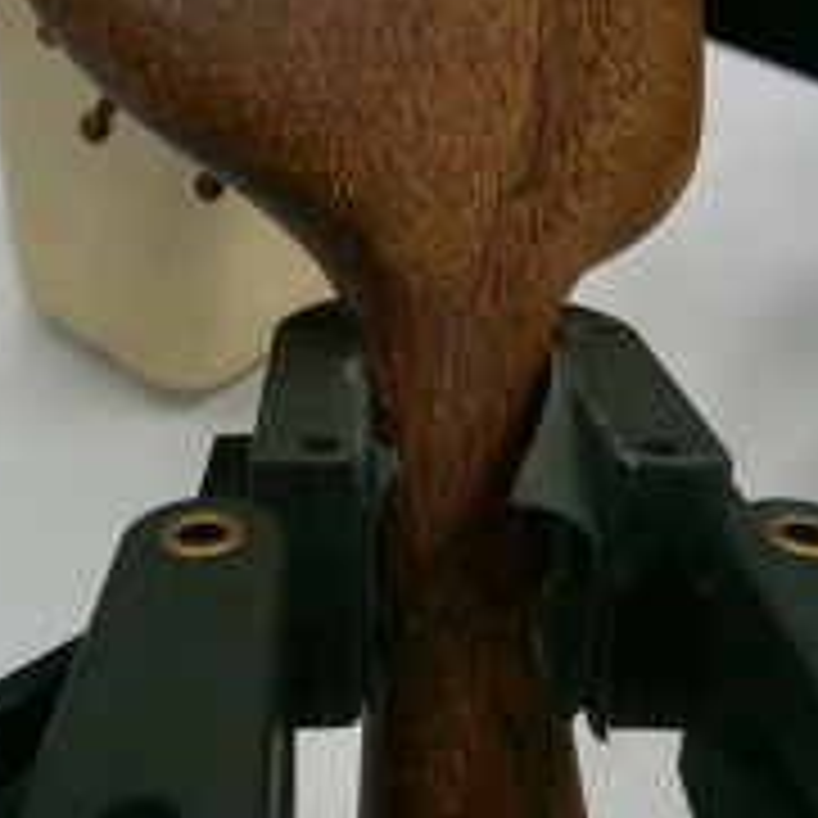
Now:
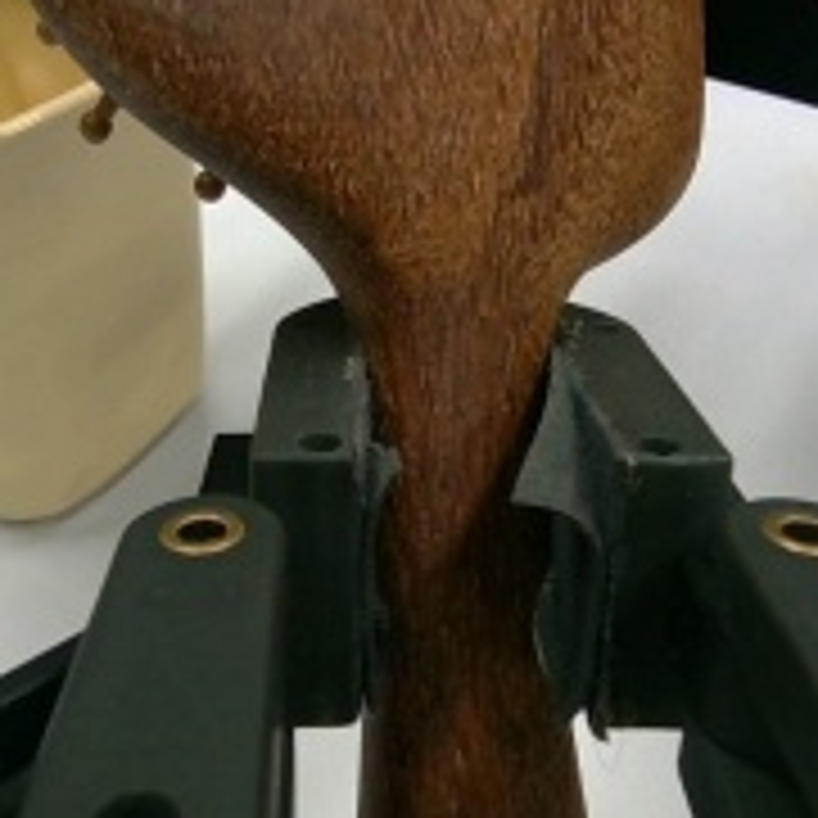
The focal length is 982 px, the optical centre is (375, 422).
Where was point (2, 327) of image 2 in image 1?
[202, 218]
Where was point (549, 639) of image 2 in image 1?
on the gripper
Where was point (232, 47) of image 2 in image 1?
moved
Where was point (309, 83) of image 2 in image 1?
moved
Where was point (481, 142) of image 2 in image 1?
moved
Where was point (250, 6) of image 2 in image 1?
moved
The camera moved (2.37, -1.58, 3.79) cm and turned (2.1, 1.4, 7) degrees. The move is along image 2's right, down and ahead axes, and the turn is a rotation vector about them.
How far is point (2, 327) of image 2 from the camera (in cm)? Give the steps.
Same point in image 1: (202, 218)
Lens distortion: small
With the camera's turn undone = (202, 218) rotated by (-2.1, -1.4, -7) degrees = (157, 278)
Parallax in x = 157 − 2 = 155 px
Pixels from centre = 157 − 375 = -218 px
Depth = (focal length × move right − pixels from centre × move ahead) / parallax = (982 × 2.37 − (-218) × 3.79) / 155 = (2327.34 − (-826.22)) / 155 = 3153.56 / 155 = 20.3 cm
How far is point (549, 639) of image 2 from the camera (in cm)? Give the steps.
Same point in image 1: it moves with the camera, so can't triangulate
Estimated depth ≈ 9.1 cm
